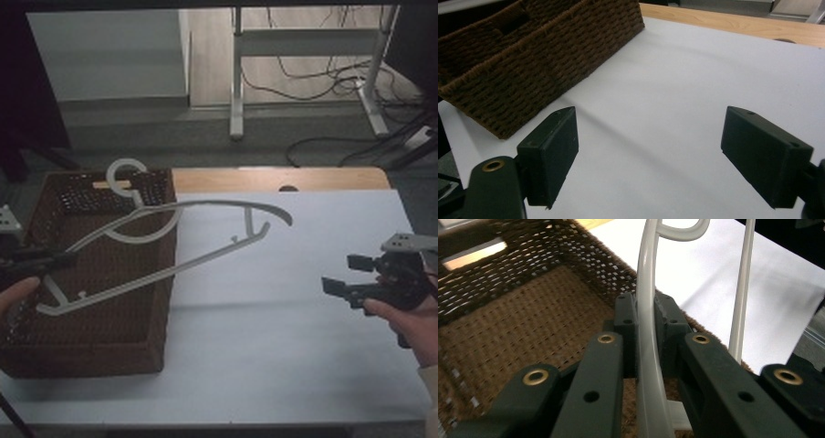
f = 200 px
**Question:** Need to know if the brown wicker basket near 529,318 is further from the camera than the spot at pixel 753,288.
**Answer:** No.

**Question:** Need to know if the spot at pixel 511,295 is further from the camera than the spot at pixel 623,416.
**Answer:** Yes.

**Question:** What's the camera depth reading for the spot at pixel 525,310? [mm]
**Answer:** Around 335 mm.

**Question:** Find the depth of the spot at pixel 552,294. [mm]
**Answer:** Around 360 mm.

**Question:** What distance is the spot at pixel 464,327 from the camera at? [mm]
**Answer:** Around 305 mm.

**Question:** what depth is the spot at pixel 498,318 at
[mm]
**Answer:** Around 321 mm.

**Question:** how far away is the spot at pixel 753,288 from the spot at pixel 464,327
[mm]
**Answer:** Around 570 mm.

